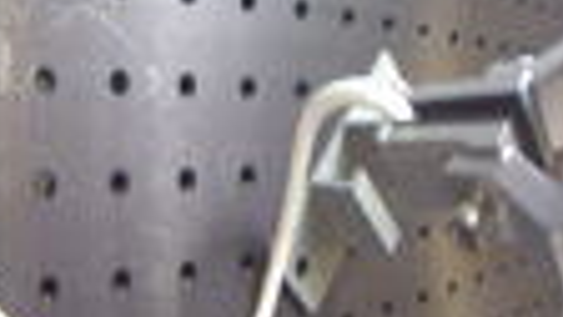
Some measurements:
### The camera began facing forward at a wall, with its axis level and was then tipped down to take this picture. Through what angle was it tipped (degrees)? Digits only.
56

